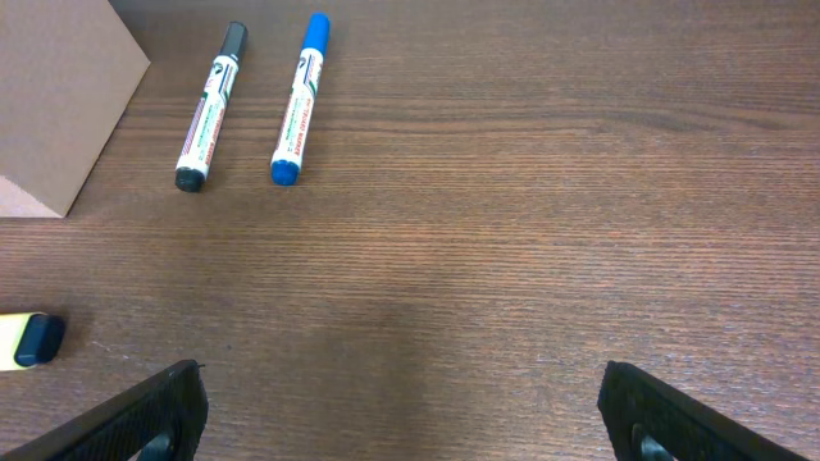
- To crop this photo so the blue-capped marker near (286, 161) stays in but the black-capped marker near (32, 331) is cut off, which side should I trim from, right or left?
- left
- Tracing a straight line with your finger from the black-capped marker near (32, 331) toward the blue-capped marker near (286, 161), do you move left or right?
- right
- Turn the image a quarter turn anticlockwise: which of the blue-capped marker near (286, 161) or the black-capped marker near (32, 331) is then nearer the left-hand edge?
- the blue-capped marker
